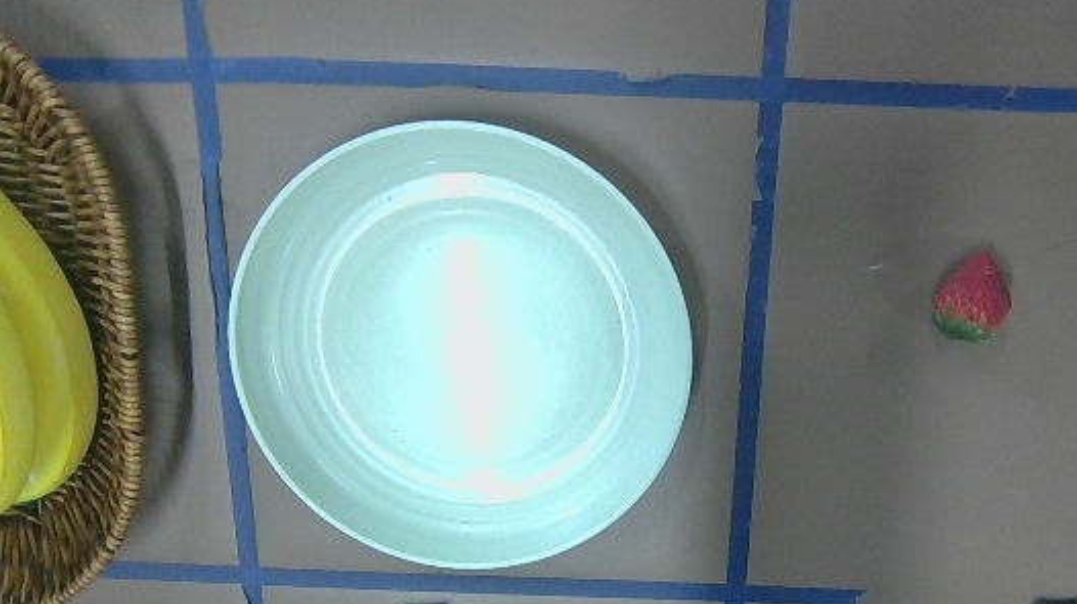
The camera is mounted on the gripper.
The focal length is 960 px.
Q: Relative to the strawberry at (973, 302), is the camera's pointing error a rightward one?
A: no
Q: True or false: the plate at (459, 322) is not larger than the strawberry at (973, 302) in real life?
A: false
